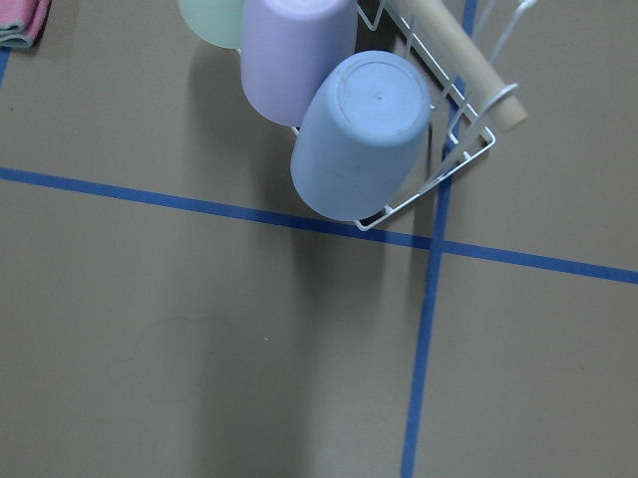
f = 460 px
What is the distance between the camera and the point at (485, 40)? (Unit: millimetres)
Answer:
approximately 393 mm
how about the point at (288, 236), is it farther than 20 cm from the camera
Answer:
yes
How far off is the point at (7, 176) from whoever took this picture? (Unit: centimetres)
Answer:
approximately 38.7 cm
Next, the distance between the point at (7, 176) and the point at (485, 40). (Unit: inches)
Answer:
approximately 16.7 in
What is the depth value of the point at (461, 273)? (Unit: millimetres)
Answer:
approximately 371 mm
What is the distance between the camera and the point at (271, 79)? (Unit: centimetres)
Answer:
approximately 27.9 cm
